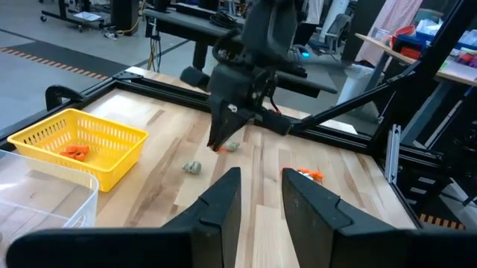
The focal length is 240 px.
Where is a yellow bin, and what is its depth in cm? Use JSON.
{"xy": [115, 141], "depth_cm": 42.4}
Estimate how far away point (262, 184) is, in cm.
46.1
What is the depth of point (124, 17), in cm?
390.6
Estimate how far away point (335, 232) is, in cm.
5.9
